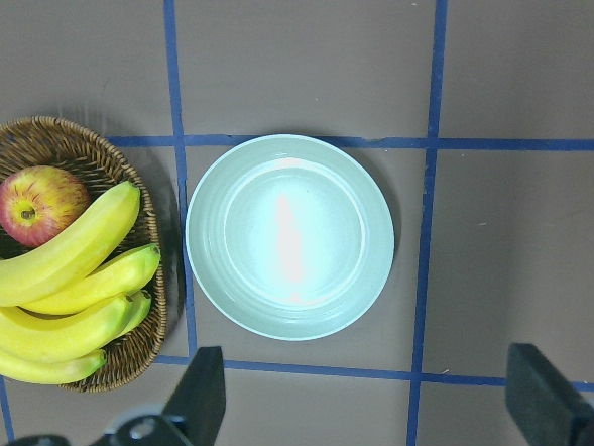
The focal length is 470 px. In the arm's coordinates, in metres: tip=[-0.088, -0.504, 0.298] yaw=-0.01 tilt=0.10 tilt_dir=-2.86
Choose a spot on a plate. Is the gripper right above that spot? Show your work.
Plate: at (289, 234)
Spot straight below the gripper: (379, 211)
Gap right in the picture ≈ -0.086 m
Gap up in the picture ≈ -0.025 m
Picture right, in the arm's axes = (cos(yaw), sin(yaw)) = (cos(-0.01), sin(-0.01)) = (1.000, -0.010)
Picture up, in the arm's axes = (-sin(yaw), cos(yaw)) = (0.010, 1.000)
Move = gap right · picture right + gap up · picture up = -0.086 · (1.000, -0.010) + (-0.025) · (0.010, 1.000) = (-0.086, -0.024) m
Goal = tip + move = (-0.088, -0.504) + (-0.086, -0.024) = (-0.174, -0.528) m
Distance to move = √((-0.086)² + (-0.024)²) = 0.089 m
Lined up (within 0.02 m)? 0.089 ≥ 0.02, so no
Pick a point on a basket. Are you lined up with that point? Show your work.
Basket: at (38, 140)
Spot straight below the gripper: (379, 211)
Gap right in the picture ≈ -0.320 m
Gap up in the picture ≈ 0.068 m
Picture right, in the arm's axes = (cos(yaw), sin(yaw)) = (cos(-0.01), sin(-0.01)) = (1.000, -0.010)
Picture up, in the arm's axes = (-sin(yaw), cos(yaw)) = (0.010, 1.000)
Move = gap right · picture right + gap up · picture up = -0.320 · (1.000, -0.010) + 0.068 · (0.010, 1.000) = (-0.319, 0.071) m
Goal = tip + move = (-0.088, -0.504) + (-0.319, 0.071) = (-0.407, -0.433) m
Distance to move = √((-0.319)² + 0.071²) = 0.327 m
Lined up (within 0.02 m)? 0.327 ≥ 0.02, so no
